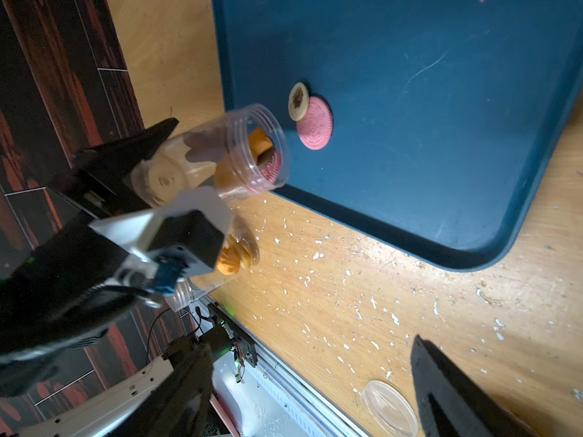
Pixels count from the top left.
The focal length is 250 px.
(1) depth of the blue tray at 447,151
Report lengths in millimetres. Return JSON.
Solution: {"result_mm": 152}
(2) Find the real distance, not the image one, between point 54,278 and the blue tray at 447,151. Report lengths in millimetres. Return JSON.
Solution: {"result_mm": 266}
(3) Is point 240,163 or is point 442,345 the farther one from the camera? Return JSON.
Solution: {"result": "point 442,345"}
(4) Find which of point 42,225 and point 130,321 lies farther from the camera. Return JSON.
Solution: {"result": "point 130,321"}
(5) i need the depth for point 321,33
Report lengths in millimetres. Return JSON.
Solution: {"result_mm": 193}
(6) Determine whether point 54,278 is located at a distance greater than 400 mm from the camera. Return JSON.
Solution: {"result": false}
